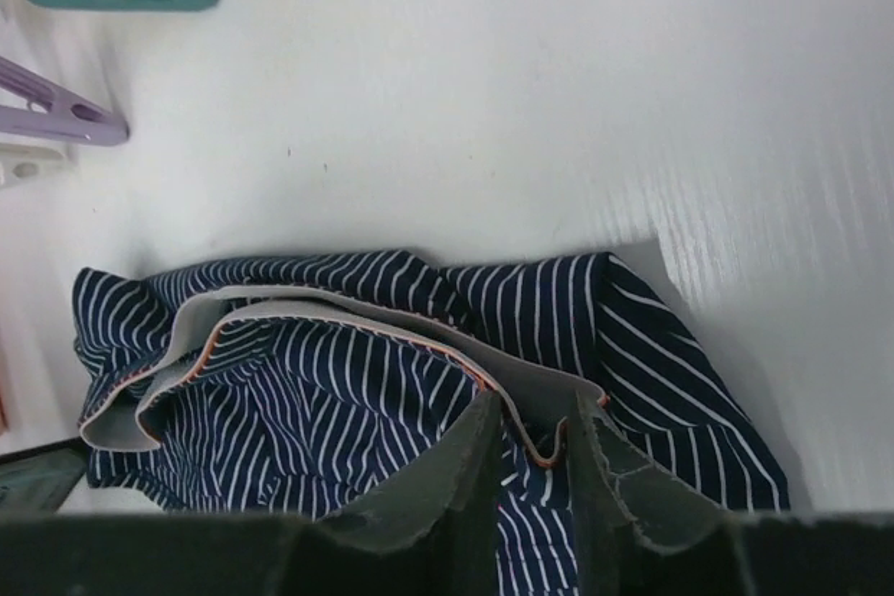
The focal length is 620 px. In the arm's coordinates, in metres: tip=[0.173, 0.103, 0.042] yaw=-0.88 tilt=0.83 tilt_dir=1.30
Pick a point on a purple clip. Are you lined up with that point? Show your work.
Purple clip: pixel (72, 120)
Where the gripper would land if lowered vertically: (575, 376)
Offset right in the picture ≈ -0.247 m
Offset up in the picture ≈ 0.077 m
Picture right, in the arm's axes = (cos(yaw), sin(yaw)) = (cos(-0.88), sin(-0.88)) = (0.637, -0.771)
Picture up, in the arm's axes = (-sin(yaw), cos(yaw)) = (0.771, 0.637)
Move = offset right × picture right + offset up × picture up = -0.247 × (0.637, -0.771) + 0.077 × (0.771, 0.637) = (-0.098, 0.239) m
New position = tip + move = (0.173, 0.103) + (-0.098, 0.239) = (0.075, 0.342) m
Distance to move = √((-0.098)² + 0.239²) = 0.258 m
Lined up (within 0.02 m)? 0.258 ≥ 0.02, so no
